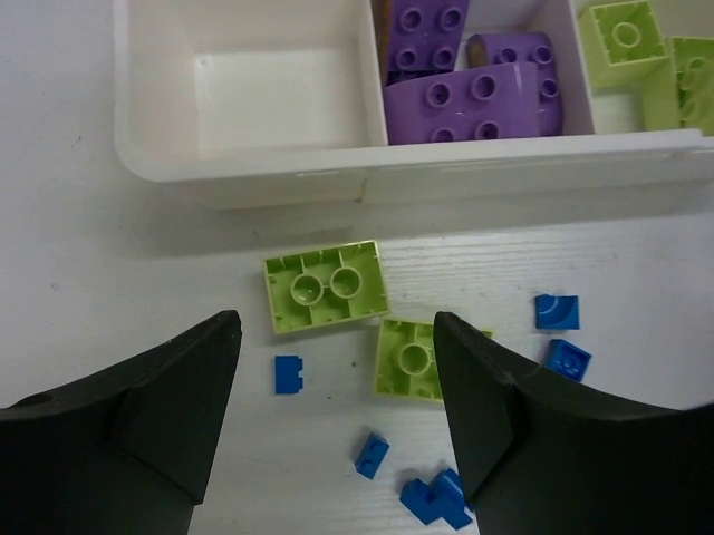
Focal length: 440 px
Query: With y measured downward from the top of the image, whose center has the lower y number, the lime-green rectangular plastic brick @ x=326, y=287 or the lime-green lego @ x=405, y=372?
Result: The lime-green rectangular plastic brick.
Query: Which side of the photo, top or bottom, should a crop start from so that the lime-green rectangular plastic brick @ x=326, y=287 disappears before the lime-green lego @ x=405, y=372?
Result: Top.
